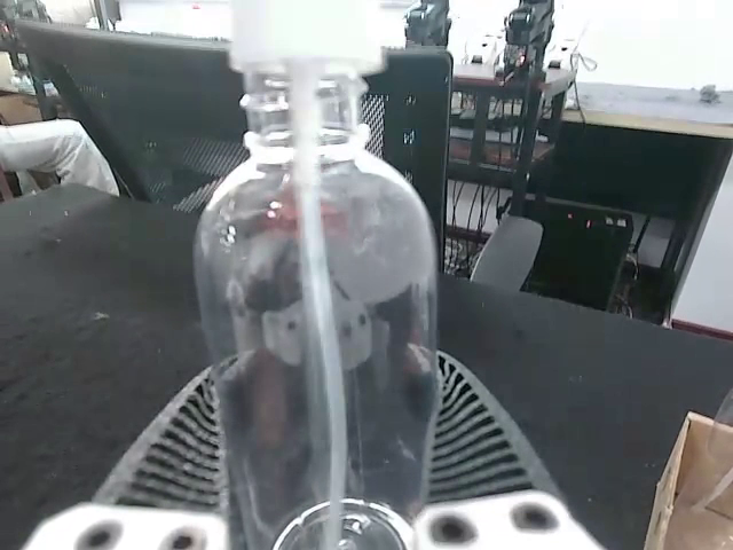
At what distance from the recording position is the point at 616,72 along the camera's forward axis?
1.376 m

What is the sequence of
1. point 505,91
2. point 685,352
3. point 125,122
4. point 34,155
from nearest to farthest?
1. point 685,352
2. point 125,122
3. point 505,91
4. point 34,155

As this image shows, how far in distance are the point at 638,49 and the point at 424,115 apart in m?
1.170

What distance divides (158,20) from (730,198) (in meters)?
1.989

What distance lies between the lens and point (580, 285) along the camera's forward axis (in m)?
1.445

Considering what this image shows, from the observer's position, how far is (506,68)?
1.036 m

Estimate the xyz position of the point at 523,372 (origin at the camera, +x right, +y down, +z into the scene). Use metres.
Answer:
(0.122, 0.077, 0.386)

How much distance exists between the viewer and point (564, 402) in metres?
0.358

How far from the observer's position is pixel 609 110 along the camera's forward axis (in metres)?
1.196

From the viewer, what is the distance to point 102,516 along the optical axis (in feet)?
0.328

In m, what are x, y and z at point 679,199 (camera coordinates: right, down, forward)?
(0.819, -0.177, 1.338)

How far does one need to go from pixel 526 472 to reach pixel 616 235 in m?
1.400

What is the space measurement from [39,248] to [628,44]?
1402 mm

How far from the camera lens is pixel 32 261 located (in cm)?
52.8

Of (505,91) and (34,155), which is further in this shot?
(34,155)

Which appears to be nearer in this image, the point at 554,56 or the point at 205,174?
the point at 205,174

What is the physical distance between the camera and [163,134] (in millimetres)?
607
